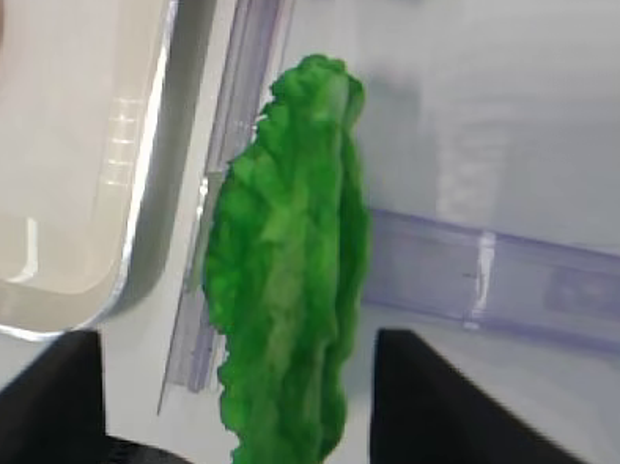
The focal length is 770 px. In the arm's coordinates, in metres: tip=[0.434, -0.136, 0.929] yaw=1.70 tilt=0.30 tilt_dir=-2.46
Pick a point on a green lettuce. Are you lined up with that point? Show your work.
Green lettuce: at (285, 279)
Where the gripper would land: (276, 296)
Error right in the image ≈ 0.002 m
Error up in the image ≈ 0.003 m
Image right, in the arm's axes = (cos(yaw), sin(yaw)) = (cos(1.70), sin(1.70)) = (-0.129, 0.992)
Image up, in the arm's axes = (-sin(yaw), cos(yaw)) = (-0.992, -0.129)
Move = error right * image right + error up * image up = 0.002 * (-0.129, 0.992) + 0.003 * (-0.992, -0.129) = (-0.003, 0.002) m
New position = tip + move = (0.434, -0.136) + (-0.003, 0.002) = (0.431, -0.134) m
Distance to move = sqrt((-0.003)^2 + 0.002^2) = 0.004 m
Lined up (within 0.02 m)? 0.004 < 0.02, so yes
